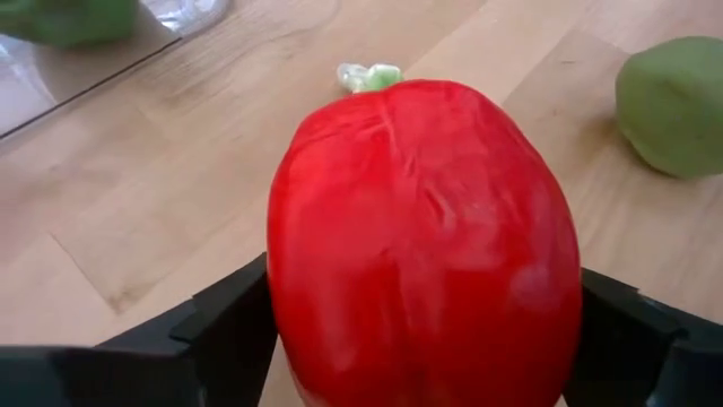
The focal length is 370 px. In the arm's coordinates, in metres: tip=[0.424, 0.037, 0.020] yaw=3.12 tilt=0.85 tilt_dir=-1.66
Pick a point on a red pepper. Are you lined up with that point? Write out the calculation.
Red pepper: pixel (424, 244)
Spot straight below the gripper: (398, 270)
Gap right in the picture ≈ -0.003 m
Gap up in the picture ≈ -0.010 m, ignoring height (the point only appears above the landing spot because of the viewpoint)
Picture right, in the arm's axes = (cos(yaw), sin(yaw)) = (cos(3.12), sin(3.12)) = (-1.000, 0.022)
Picture up, in the arm's axes = (-sin(yaw), cos(yaw)) = (-0.022, -1.000)
Move = gap right · picture right + gap up · picture up = -0.003 · (-1.000, 0.022) + (-0.010) · (-0.022, -1.000) = (0.003, 0.010) m
New position = tip + move = (0.424, 0.037) + (0.003, 0.010) = (0.427, 0.047) m
Distance to move = √(0.003² + 0.010²) = 0.010 m
Lined up (within 0.02 m)? 0.010 < 0.02, so yes
